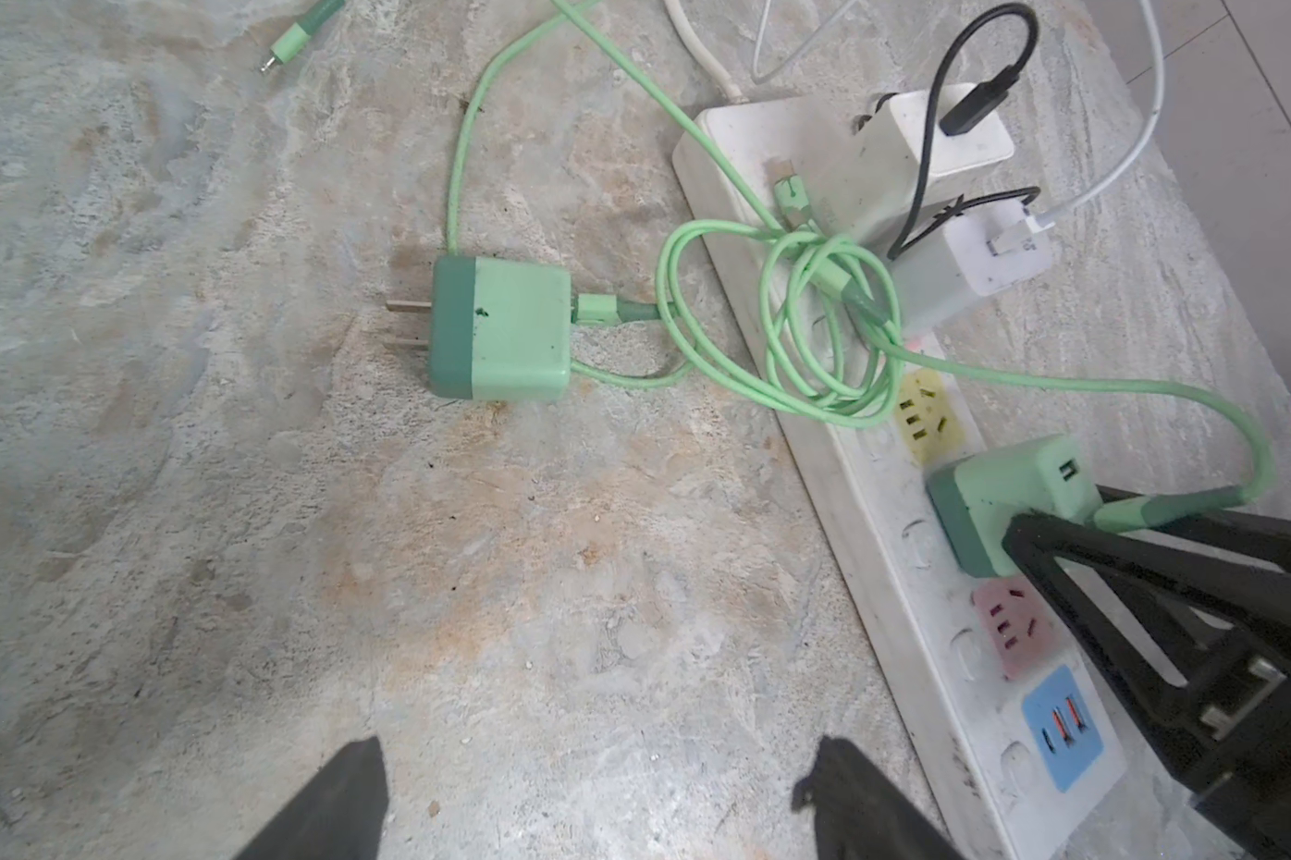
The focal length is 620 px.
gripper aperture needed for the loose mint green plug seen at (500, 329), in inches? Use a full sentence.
The breadth of the loose mint green plug seen at (500, 329) is about 1.7 inches.
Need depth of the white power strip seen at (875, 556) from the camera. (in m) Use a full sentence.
The white power strip seen at (875, 556) appears at a camera distance of 0.248 meters.
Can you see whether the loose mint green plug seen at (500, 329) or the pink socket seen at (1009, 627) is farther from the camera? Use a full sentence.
Of the loose mint green plug seen at (500, 329) and the pink socket seen at (1009, 627), the one farther from the camera is the pink socket.
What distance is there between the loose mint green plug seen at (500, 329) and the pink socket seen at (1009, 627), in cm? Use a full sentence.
The loose mint green plug seen at (500, 329) and the pink socket seen at (1009, 627) are 24.0 centimeters apart.
